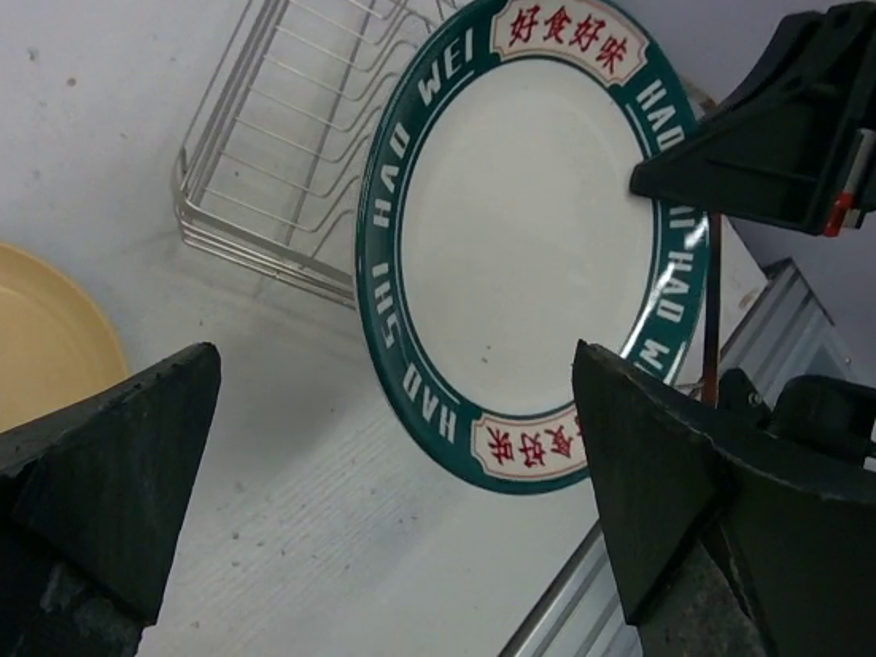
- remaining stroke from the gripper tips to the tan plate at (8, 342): 4.6 inches.
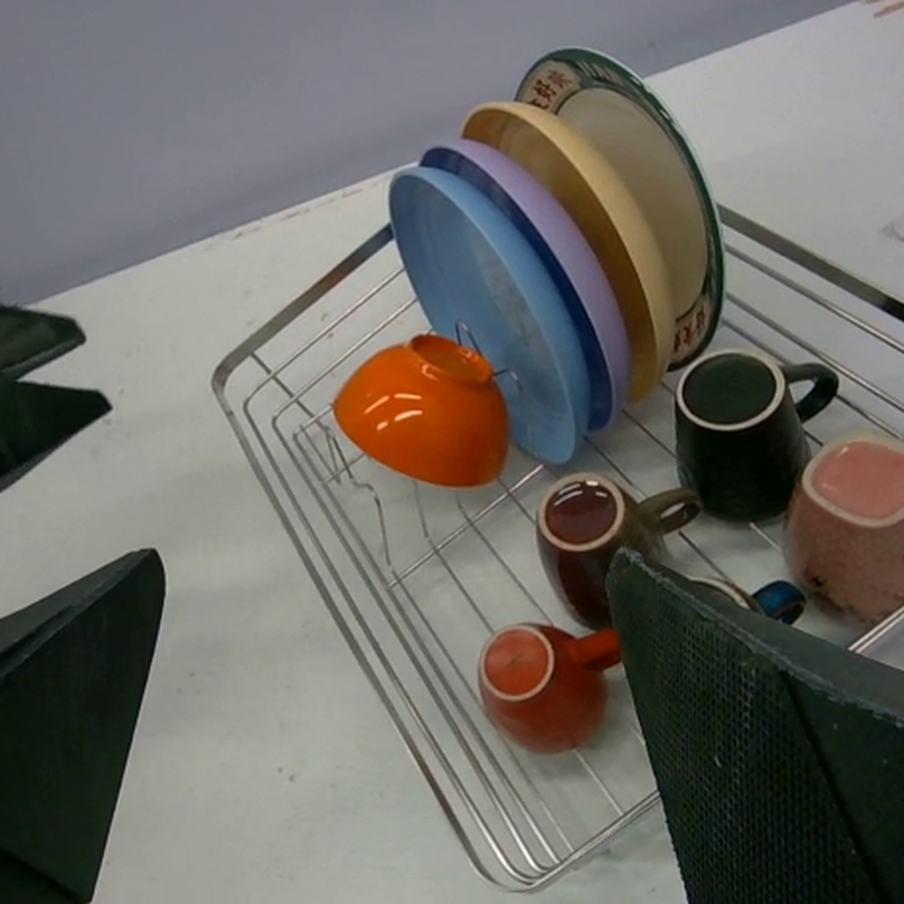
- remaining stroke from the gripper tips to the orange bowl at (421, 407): 8.6 inches.
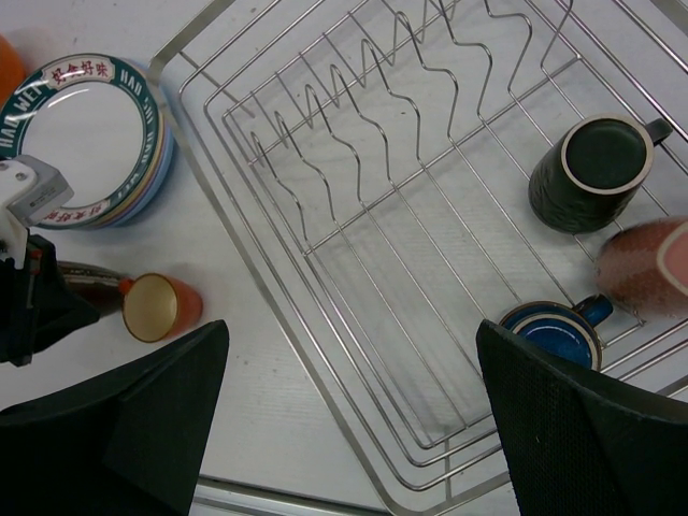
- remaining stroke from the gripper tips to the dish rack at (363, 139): 10.4 inches.
